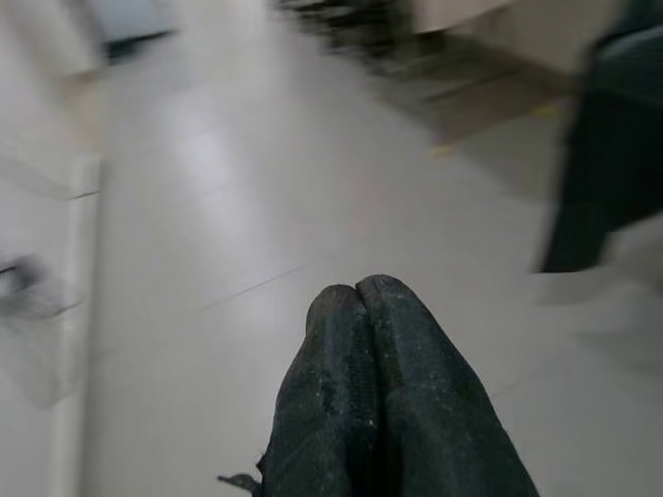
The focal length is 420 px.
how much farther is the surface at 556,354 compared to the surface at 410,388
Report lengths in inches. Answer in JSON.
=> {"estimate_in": 31}
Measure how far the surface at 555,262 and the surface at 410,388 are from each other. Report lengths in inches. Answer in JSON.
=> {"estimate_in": 32}
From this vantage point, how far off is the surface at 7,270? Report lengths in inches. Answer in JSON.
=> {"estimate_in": 33}
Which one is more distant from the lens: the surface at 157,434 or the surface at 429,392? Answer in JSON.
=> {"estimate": "surface at 157,434"}
